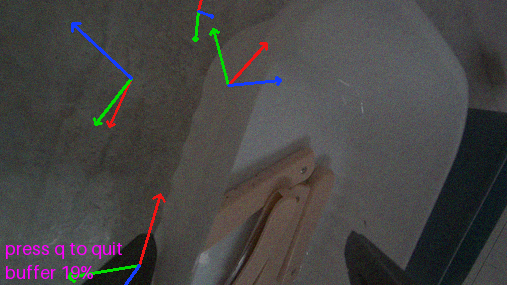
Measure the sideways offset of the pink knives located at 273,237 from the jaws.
15 mm to the right
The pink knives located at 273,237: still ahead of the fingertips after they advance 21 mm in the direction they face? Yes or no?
yes
